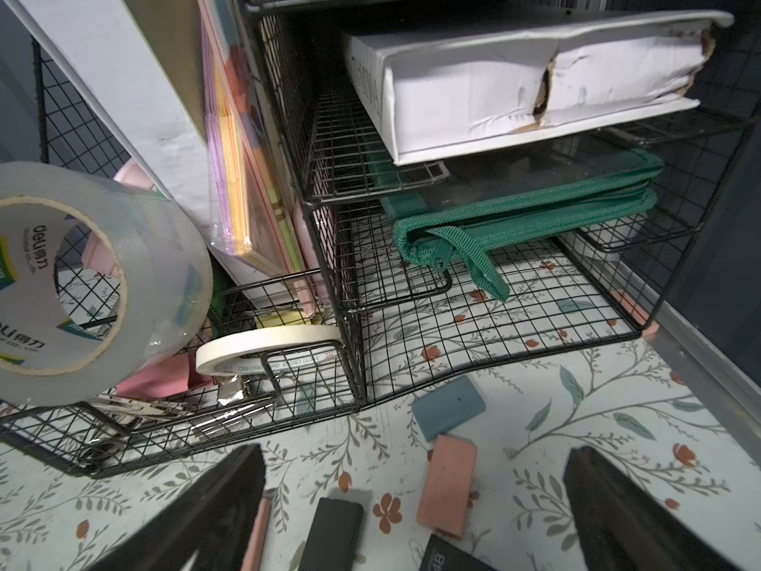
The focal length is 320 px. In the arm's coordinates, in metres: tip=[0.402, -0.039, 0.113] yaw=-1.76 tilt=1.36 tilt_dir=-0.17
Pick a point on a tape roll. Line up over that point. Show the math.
Tape roll: pixel (43, 361)
Where the gripper would land: (436, 557)
Offset right in the image: about -0.191 m
Offset up in the image: about 0.057 m
Image right, in the arm's axes = (cos(yaw), sin(yaw)) = (cos(-1.76), sin(-1.76)) = (-0.188, -0.982)
Image up, in the arm's axes = (-sin(yaw), cos(yaw)) = (0.982, -0.188)
Move = offset right * image right + offset up * image up = -0.191 * (-0.188, -0.982) + 0.057 * (0.982, -0.188) = (0.092, 0.177) m
Target = tip + move = (0.402, -0.039) + (0.092, 0.177) = (0.494, 0.138) m
Distance to move = sqrt(0.092^2 + 0.177^2) = 0.199 m
Lined up already (within 0.02 m)? 0.199 >= 0.02, so no
